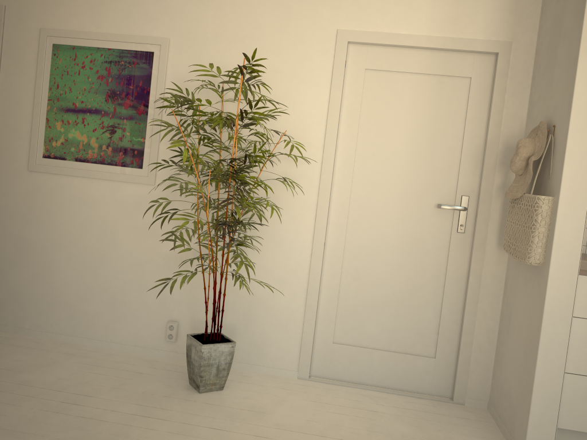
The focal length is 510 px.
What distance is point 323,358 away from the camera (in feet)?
9.82

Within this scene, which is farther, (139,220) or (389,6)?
(139,220)

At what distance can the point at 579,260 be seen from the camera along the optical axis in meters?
2.19

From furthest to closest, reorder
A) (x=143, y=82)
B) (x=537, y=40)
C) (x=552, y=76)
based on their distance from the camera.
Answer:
(x=143, y=82) → (x=537, y=40) → (x=552, y=76)

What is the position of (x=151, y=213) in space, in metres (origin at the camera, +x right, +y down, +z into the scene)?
(-0.86, -0.01, 3.07)

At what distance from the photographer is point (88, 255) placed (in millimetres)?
3129

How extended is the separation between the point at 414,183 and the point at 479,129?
1.51 ft

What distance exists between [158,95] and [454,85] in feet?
5.64

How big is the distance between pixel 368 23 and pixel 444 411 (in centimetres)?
218

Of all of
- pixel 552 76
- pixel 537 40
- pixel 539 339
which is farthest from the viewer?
pixel 537 40

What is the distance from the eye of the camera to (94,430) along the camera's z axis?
2128 mm

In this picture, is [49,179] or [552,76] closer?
[552,76]

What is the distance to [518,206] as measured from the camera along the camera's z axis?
8.20 feet

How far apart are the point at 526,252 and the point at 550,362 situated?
1.60 feet

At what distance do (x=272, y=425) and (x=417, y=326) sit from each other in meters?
1.05

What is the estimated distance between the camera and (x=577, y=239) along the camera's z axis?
2189 millimetres

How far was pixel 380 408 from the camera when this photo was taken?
2683 millimetres

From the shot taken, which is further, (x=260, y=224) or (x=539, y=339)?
(x=260, y=224)

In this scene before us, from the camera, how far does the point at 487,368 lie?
9.34ft

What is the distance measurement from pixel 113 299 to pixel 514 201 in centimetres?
236

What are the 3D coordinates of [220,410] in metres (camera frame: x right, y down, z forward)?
(-0.35, 0.94, 2.45)

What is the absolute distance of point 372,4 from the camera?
9.39 feet

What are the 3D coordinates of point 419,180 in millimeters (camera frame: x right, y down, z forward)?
(717, -206, 2897)
